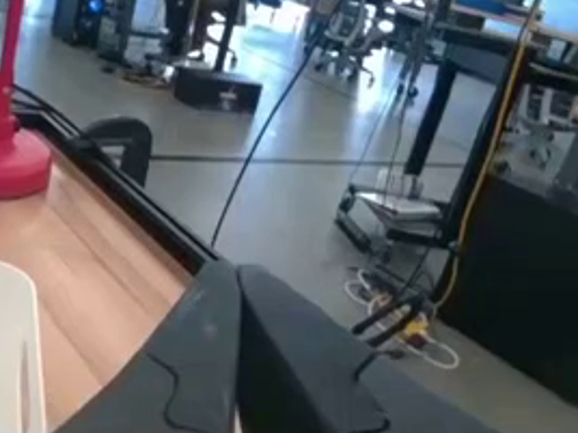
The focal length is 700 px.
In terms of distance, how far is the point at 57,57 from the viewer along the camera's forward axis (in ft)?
15.07

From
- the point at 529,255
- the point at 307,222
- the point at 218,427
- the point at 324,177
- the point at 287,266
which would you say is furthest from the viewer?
the point at 324,177

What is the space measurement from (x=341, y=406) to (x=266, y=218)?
9.703 feet

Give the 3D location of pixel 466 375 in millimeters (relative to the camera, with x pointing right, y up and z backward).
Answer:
(534, -490, -2269)

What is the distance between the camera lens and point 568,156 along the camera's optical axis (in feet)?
8.53

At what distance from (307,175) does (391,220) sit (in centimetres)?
89.0

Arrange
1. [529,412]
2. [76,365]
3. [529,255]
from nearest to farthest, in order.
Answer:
[76,365] → [529,412] → [529,255]

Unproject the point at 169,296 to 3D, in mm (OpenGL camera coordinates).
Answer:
(-88, -58, -501)

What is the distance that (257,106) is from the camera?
466.8cm

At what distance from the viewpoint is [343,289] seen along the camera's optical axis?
102.24 inches

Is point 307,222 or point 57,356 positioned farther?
point 307,222

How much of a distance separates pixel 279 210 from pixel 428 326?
96.8 centimetres

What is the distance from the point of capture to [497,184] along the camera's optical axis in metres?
2.45

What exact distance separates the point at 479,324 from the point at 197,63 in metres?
2.82

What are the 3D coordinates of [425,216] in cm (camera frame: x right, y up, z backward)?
(55.5, 0.2, -304.2)

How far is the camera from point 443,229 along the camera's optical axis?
2.96 m

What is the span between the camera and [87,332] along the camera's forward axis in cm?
42.7

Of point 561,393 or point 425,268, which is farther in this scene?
point 425,268

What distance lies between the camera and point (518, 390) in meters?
2.29

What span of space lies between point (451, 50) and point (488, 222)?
2.484ft

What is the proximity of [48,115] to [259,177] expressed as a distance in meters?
2.77

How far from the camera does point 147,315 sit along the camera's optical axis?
1.533 ft

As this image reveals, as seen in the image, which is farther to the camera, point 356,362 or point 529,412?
point 529,412
